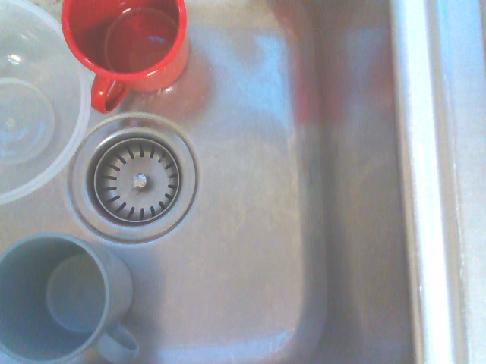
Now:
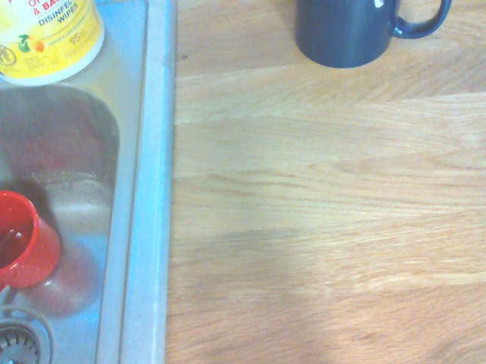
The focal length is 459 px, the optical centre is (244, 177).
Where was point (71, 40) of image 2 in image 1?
out of view
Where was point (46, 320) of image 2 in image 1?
[183, 131]
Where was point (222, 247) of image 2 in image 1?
out of view
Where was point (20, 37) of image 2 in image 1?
out of view
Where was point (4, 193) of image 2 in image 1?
out of view
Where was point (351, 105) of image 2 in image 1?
out of view
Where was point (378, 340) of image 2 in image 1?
out of view
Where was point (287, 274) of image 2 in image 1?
out of view
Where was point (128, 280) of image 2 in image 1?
[443, 100]
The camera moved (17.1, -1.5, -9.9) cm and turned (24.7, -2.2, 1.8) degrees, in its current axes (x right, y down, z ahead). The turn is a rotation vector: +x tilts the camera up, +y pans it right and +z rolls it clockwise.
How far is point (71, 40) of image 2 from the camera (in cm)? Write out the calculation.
Same point in image 1: out of view, so can't triangulate
Depth ≈ 37.3 cm
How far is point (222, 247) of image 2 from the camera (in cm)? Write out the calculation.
Same point in image 1: out of view, so can't triangulate
Depth ≈ 31.3 cm
